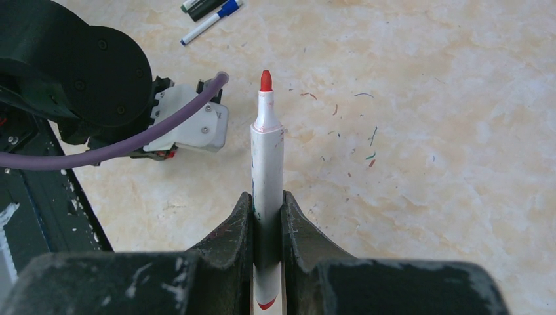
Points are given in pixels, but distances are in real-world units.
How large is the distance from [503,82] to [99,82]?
1.254 feet

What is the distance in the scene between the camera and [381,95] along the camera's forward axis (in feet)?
1.099

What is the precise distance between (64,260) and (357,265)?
3.6 cm

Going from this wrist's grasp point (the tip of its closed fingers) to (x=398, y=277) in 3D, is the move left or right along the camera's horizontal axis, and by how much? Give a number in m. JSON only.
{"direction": "right", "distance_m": 0.018}

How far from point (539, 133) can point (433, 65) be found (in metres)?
0.127

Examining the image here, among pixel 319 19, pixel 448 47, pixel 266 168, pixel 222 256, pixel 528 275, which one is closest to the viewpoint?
pixel 222 256

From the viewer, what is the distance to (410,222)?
286 mm

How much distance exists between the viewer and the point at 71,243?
0.374m

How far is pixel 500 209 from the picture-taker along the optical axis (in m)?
0.270

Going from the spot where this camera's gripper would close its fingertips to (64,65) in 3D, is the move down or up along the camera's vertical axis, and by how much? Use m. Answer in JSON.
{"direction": "up", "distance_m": 0.073}

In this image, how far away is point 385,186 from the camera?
30.3 cm

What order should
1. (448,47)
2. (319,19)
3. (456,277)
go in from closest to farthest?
(456,277)
(448,47)
(319,19)

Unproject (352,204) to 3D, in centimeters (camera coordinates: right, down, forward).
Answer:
(8.0, 4.8, 30.5)

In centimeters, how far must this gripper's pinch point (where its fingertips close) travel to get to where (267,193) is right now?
4.0

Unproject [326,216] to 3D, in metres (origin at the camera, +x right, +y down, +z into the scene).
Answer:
(0.053, 0.061, 0.308)

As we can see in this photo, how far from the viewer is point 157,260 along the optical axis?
34 mm

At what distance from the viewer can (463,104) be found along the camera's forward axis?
12.17 inches

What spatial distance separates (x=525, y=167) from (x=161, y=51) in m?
0.493

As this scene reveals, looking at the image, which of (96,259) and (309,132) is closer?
(96,259)

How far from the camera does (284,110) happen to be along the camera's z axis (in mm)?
360

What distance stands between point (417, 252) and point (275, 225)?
0.237 m

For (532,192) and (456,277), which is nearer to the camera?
(456,277)

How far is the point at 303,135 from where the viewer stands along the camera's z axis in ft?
1.127

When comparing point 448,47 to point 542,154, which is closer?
point 542,154

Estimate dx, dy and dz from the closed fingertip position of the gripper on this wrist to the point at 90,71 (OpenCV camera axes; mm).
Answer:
(-108, -73, 19)

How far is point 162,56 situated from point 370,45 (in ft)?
1.012

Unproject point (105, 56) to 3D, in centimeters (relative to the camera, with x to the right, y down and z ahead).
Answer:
(-10.6, -6.3, 17.2)
